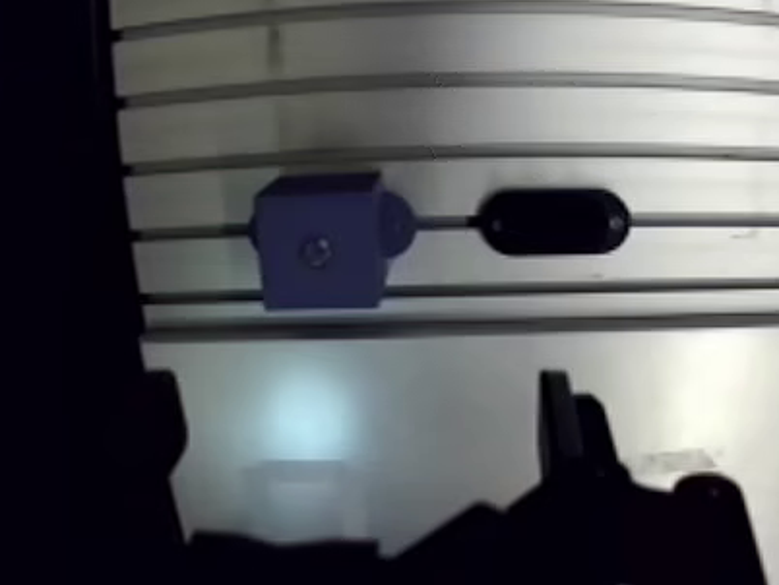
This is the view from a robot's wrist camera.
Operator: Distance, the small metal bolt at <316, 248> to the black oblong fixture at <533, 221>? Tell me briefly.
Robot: It comes to 151 mm.
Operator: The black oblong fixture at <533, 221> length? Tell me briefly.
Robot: My estimate is 109 mm.
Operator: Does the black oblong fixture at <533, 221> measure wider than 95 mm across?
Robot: no
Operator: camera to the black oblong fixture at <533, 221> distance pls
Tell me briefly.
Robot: The camera is 509 mm from the black oblong fixture at <533, 221>.
